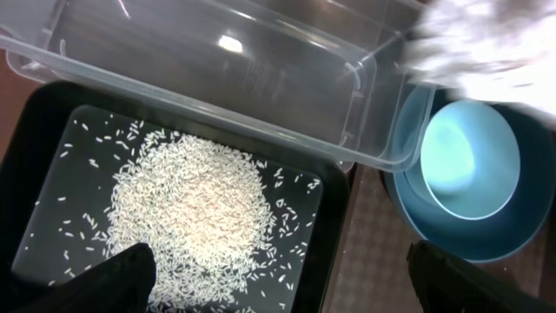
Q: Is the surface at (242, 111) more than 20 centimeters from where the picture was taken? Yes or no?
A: Yes
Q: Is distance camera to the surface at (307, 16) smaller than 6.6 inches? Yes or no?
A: No
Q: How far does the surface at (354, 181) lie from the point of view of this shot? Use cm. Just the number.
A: 30.5
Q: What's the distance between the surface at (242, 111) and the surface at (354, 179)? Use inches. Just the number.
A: 5.5
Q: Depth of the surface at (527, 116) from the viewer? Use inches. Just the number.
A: 12.1
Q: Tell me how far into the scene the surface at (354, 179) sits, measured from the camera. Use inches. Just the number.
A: 12.0
